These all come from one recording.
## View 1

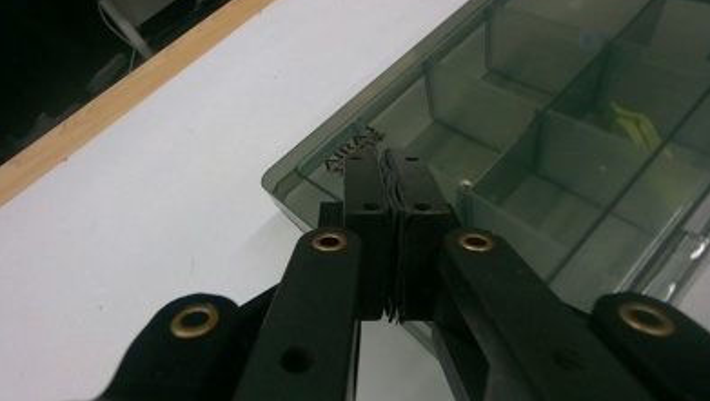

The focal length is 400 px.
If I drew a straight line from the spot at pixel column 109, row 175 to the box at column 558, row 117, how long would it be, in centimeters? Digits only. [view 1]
28.2

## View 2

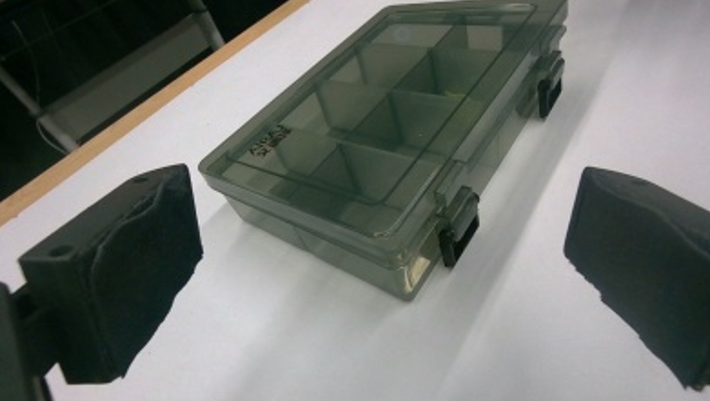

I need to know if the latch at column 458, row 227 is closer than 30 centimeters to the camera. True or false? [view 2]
true

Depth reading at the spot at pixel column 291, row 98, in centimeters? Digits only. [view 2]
25.3

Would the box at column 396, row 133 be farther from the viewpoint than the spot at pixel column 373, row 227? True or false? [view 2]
true

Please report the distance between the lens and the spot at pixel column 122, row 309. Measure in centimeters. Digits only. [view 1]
20.9

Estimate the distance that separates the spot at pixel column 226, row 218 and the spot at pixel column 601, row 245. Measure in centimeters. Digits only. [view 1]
18.7

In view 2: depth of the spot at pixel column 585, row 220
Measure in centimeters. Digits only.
8.4

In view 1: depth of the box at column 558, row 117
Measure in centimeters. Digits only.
15.2

